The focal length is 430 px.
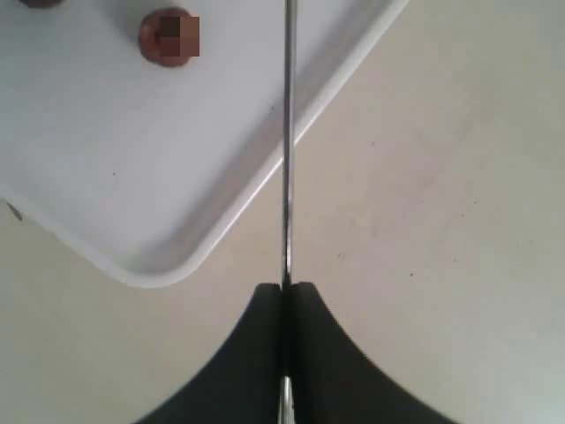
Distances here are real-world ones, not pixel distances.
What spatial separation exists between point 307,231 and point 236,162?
48mm

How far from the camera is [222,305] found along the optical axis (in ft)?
0.706

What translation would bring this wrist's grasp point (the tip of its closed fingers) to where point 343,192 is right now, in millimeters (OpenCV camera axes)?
(28, -35, 88)

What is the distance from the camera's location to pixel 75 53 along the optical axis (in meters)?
0.203

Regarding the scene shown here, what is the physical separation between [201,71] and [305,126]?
0.055 meters

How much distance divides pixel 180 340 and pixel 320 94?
138 mm

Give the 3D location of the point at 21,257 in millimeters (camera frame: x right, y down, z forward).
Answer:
(-127, 30, 215)

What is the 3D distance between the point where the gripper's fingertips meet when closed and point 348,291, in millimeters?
99

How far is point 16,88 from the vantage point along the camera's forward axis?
0.205 metres

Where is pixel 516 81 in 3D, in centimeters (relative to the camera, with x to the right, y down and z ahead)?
(10.8, -5.2, 20.2)

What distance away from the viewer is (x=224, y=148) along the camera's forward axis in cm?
20.6

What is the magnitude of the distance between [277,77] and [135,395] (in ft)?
0.565

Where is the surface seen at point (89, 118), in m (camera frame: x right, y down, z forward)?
(-0.090, -0.036, 0.206)

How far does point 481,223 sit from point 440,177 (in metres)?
0.029

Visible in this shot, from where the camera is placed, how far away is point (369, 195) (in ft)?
0.683

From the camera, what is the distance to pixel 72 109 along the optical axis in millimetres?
206

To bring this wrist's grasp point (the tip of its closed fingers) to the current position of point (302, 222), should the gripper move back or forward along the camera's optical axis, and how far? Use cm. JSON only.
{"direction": "forward", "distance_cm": 9.0}

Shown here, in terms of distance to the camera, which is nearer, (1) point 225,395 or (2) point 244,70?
(1) point 225,395

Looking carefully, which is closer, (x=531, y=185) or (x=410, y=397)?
(x=410, y=397)

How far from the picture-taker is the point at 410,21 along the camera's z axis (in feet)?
0.657

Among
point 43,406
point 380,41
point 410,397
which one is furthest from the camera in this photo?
point 43,406

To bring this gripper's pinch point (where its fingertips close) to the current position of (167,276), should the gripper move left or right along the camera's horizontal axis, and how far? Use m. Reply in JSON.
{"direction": "left", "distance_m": 0.055}

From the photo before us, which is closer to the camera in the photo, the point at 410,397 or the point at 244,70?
the point at 410,397

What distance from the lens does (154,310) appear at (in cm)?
21.6

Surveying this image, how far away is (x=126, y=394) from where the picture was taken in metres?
0.221

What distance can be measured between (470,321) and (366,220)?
0.071 metres

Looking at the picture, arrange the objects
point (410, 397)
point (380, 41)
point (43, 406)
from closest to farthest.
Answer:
point (410, 397)
point (380, 41)
point (43, 406)
